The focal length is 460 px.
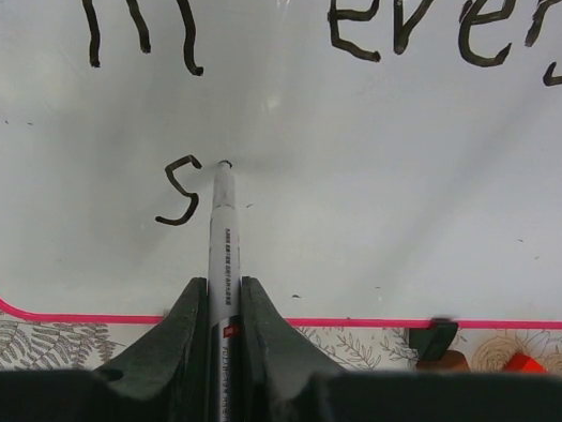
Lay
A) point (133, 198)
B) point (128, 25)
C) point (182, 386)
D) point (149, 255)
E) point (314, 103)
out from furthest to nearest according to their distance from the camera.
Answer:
point (149, 255) > point (133, 198) > point (314, 103) > point (128, 25) > point (182, 386)

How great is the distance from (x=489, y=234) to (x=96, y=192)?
0.184m

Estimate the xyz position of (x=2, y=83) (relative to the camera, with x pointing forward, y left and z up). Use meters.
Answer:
(0.155, 0.099, 0.046)

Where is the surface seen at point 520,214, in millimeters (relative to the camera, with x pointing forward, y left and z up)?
(228, -110, -2)

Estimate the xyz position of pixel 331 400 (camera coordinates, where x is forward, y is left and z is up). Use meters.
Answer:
(0.036, -0.004, -0.015)

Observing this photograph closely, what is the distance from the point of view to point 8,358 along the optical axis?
256 millimetres

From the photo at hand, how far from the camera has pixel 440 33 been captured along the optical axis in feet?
0.538

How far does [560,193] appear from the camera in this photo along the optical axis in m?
0.221

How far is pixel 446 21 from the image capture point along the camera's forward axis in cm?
16.2

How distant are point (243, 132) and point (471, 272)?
14.8 cm

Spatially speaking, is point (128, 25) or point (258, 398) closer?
point (258, 398)

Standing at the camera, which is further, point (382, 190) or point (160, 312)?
point (160, 312)

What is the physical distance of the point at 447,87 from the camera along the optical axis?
7.02 inches

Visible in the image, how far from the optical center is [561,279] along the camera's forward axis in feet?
0.861

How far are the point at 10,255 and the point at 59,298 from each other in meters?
0.039

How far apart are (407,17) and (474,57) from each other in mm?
31

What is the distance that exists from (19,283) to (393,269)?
19.3cm

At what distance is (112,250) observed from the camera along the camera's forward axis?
21.5 centimetres

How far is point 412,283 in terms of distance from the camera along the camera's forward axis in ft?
0.831

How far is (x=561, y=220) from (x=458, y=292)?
2.40 inches

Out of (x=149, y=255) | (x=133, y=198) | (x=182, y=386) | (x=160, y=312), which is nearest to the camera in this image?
(x=182, y=386)

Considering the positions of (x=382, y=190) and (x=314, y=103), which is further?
(x=382, y=190)

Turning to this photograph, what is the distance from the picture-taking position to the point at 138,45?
0.503 ft
